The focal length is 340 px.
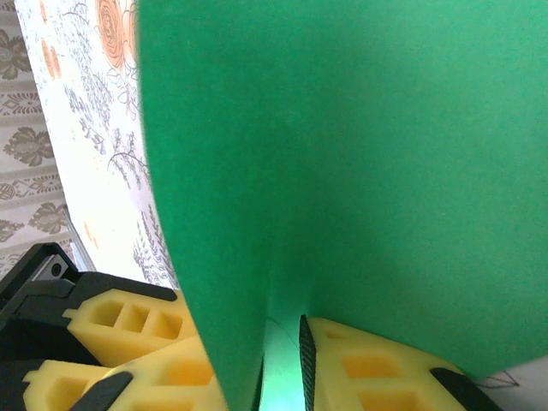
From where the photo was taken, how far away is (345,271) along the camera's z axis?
7.4 centimetres

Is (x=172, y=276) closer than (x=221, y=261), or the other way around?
(x=221, y=261)

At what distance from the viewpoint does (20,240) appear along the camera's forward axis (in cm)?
60.7

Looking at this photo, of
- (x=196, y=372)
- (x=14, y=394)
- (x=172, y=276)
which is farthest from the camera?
(x=172, y=276)

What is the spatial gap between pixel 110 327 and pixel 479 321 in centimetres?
11.9

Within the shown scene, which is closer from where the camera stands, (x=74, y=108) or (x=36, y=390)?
(x=36, y=390)

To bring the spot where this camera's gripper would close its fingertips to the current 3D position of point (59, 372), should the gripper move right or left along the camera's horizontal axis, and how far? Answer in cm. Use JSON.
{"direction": "left", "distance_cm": 7.2}

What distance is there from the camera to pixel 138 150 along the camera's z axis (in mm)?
178

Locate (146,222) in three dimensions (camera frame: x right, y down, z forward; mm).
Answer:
(-79, 10, 204)

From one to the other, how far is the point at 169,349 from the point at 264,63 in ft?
0.202

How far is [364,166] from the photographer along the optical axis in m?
0.063

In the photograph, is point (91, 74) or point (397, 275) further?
point (91, 74)

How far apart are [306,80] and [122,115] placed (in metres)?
0.155

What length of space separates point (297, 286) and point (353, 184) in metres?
0.033

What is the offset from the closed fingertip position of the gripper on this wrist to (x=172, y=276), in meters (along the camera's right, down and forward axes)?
(-0.061, 0.006, 0.098)

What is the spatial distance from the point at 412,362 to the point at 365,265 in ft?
0.067

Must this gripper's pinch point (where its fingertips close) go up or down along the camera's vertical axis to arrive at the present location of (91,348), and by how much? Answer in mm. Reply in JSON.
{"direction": "down", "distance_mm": 18}

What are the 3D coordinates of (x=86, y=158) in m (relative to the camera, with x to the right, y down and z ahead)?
(-0.175, -0.043, 0.304)

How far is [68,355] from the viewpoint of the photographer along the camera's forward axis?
5.10 inches

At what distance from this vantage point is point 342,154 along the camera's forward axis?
0.065 m

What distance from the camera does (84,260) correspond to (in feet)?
1.847

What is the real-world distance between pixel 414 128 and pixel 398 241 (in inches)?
0.83

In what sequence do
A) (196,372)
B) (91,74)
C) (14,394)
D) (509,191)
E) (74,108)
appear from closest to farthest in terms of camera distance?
1. (509,191)
2. (196,372)
3. (14,394)
4. (91,74)
5. (74,108)

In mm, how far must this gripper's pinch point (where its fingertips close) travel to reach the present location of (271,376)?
19

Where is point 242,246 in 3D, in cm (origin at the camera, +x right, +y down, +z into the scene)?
(-0.7, 0.8, 6.9)

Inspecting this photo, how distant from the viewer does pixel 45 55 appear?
32.1 cm

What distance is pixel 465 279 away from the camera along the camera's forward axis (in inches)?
2.23
